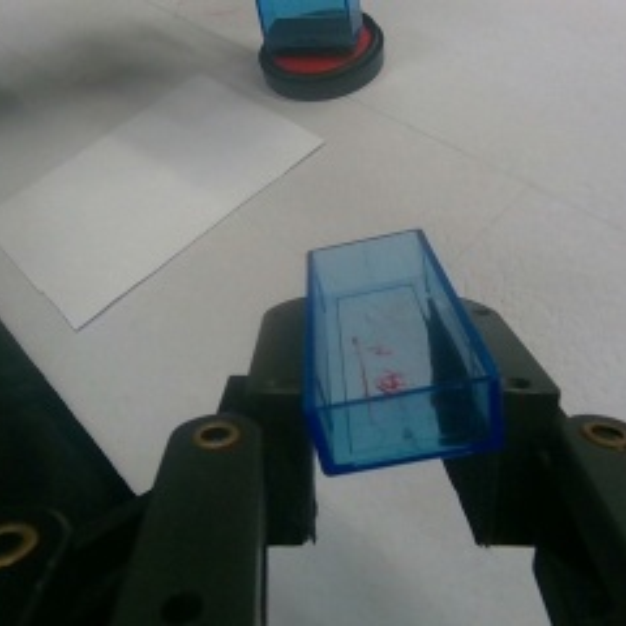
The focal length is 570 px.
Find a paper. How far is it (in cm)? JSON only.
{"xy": [97, 225], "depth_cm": 27.2}
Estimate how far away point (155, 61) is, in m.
0.347
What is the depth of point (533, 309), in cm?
21.2
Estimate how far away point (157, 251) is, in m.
0.257
